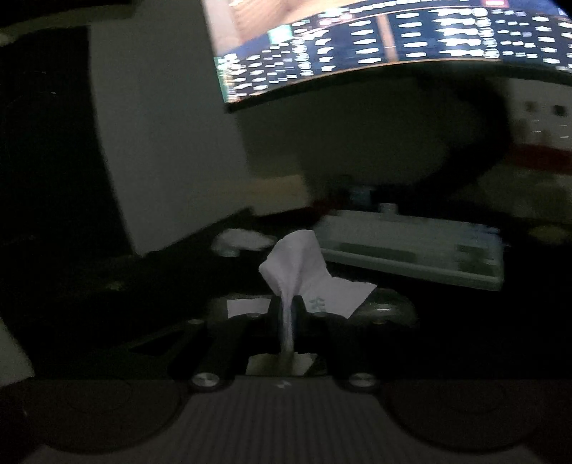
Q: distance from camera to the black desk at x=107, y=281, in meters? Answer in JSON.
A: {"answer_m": 0.427}
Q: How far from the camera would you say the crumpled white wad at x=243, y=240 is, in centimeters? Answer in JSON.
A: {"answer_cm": 47.7}
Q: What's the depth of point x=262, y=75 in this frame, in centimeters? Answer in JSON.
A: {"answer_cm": 36.6}
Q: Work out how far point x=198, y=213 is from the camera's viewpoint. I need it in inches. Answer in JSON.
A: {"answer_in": 44.5}
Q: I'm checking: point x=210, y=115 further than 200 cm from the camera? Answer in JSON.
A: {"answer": false}
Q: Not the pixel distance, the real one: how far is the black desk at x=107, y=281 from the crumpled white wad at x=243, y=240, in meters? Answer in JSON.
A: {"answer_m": 0.279}
